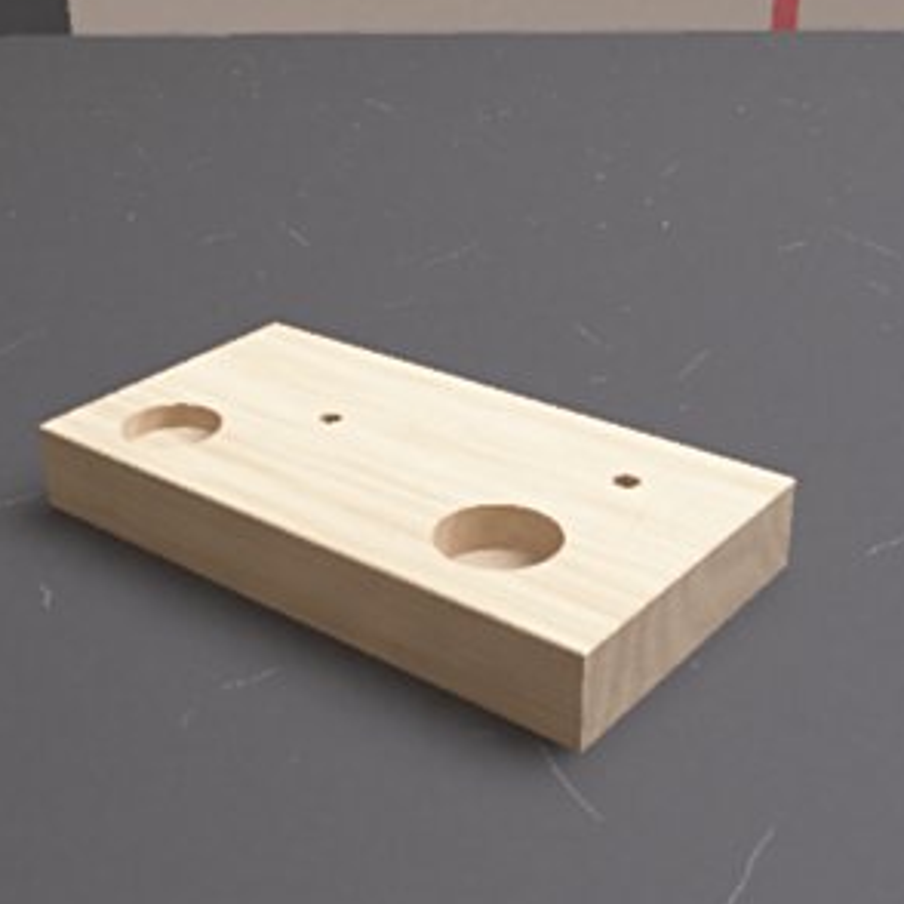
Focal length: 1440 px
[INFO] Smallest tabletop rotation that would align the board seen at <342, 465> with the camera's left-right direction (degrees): 38
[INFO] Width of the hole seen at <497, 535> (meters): 0.025
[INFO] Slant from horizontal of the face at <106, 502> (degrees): 90
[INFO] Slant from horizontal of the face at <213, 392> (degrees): 2
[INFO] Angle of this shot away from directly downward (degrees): 63
